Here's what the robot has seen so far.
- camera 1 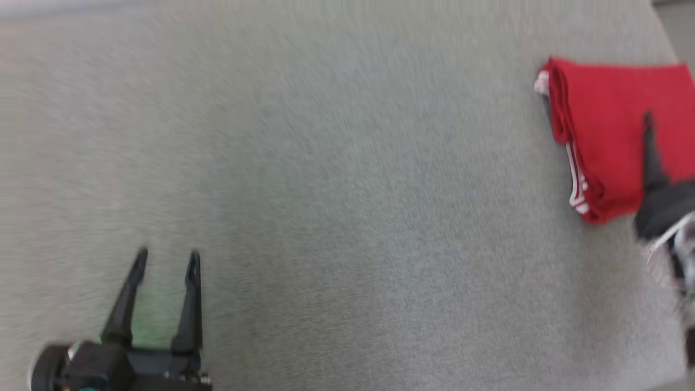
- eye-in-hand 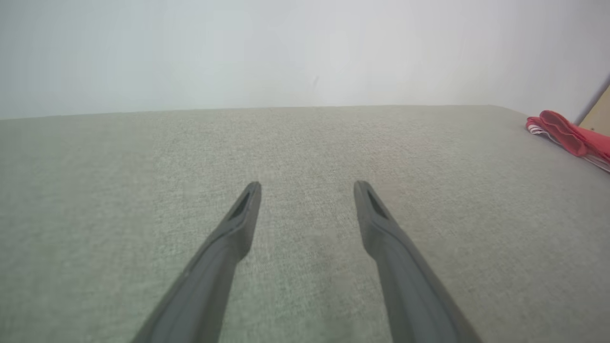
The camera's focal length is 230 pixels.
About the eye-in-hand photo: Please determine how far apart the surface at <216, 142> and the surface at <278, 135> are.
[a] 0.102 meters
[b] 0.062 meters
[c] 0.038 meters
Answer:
b
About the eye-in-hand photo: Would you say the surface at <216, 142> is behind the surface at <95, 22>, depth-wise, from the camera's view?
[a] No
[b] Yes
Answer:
a
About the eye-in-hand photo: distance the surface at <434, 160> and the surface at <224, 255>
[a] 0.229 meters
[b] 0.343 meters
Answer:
a
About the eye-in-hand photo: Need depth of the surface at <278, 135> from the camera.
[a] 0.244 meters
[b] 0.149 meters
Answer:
a
